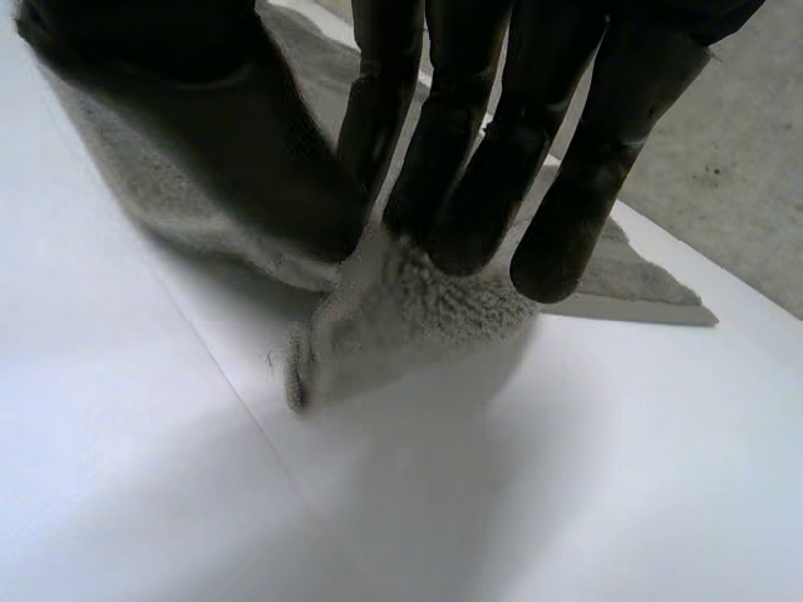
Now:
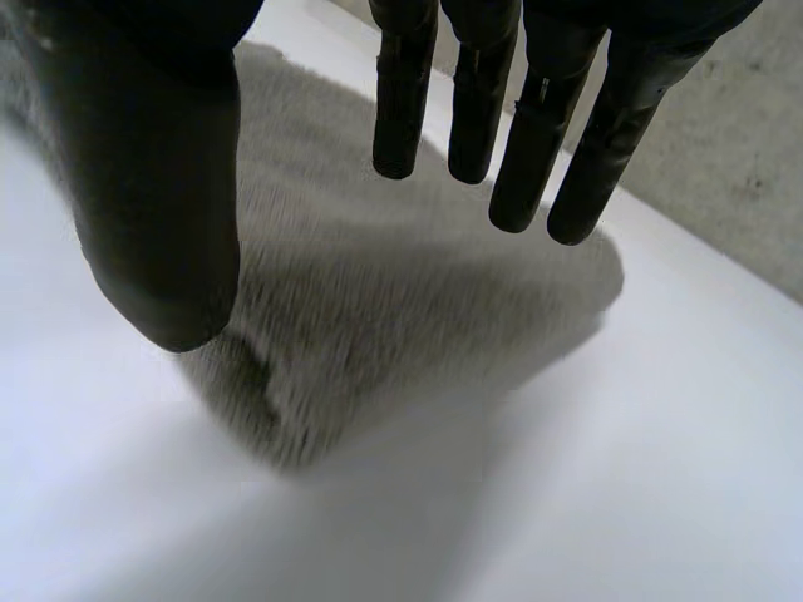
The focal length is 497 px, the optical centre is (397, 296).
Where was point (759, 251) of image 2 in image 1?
[719, 238]
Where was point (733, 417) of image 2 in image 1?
[670, 391]
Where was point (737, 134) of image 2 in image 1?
[695, 122]
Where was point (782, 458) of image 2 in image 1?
[716, 432]
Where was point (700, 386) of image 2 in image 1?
[639, 362]
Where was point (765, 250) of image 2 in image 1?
[725, 237]
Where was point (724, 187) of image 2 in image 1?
[684, 175]
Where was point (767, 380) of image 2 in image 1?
[711, 359]
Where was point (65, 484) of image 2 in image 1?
out of view
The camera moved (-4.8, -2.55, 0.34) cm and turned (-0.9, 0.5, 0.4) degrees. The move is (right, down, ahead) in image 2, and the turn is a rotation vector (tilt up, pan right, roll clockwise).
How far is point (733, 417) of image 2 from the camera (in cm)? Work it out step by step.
Same point in image 1: (670, 391)
Lens distortion: small
Corrected for the turn = (670, 391) rotated by (0.9, -0.5, -0.4) degrees = (664, 381)
Parallax in x = 664 − 733 = -69 px
Pixels from centre = 664 − 397 = 267 px
Depth = (focal length × move right − pixels from centre × move ahead) / parallax = (497 × (-4.8) − 267 × 0.34) / (-69) = (-2385.6 − 90.78) / (-69) = -2476.38 / (-69) = 35.9 cm
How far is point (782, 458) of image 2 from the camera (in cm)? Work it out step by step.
Same point in image 1: (716, 432)
Lens distortion: small
Corrected for the turn = (716, 432) rotated by (0.9, -0.5, -0.4) degrees = (710, 421)
Parallax in x = 710 − 782 = -72 px
Pixels from centre = 710 − 397 = 313 px
Depth = (focal length × move right − pixels from centre × move ahead) / parallax = (497 × (-4.8) − 313 × 0.34) / (-72) = (-2385.6 − 106.42) / (-72) = -2492.02 / (-72) = 34.6 cm
